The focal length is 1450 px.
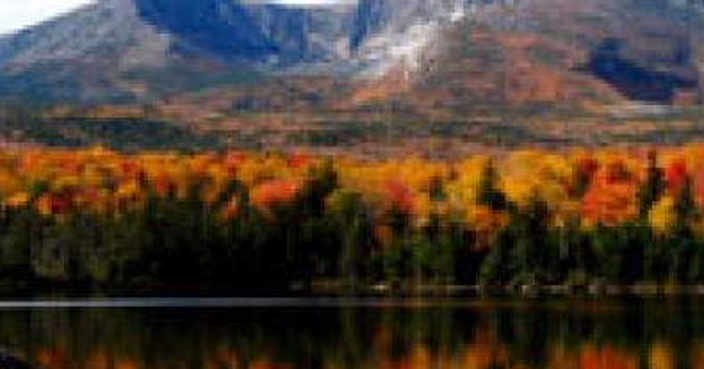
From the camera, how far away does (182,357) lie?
197ft

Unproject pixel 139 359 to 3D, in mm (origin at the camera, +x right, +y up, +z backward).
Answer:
(-8509, -7030, -59169)

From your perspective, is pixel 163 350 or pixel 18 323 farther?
pixel 18 323

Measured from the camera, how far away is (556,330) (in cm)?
7507

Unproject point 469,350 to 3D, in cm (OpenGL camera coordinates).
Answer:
(508, -717, -6264)

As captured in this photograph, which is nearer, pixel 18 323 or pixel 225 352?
pixel 225 352

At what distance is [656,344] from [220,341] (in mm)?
20083

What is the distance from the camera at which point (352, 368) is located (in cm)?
5541

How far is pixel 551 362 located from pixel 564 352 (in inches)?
196

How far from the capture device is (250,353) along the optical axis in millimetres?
61536

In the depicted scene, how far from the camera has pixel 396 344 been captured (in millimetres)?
65956

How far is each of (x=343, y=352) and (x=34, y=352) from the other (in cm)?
1278

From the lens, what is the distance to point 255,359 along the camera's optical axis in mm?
59192

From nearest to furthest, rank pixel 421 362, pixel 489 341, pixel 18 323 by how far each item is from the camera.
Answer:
pixel 421 362 < pixel 489 341 < pixel 18 323

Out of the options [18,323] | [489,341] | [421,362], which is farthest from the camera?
[18,323]

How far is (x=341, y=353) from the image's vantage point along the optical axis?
61.4 meters

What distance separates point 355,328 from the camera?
76.8 metres

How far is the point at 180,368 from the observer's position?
5577 centimetres

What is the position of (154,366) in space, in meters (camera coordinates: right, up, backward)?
(-7.57, -6.98, -56.38)

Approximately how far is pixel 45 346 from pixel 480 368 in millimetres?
20320

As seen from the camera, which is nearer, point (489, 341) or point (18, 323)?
point (489, 341)

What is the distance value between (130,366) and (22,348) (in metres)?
8.53

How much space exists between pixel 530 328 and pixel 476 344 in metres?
11.6
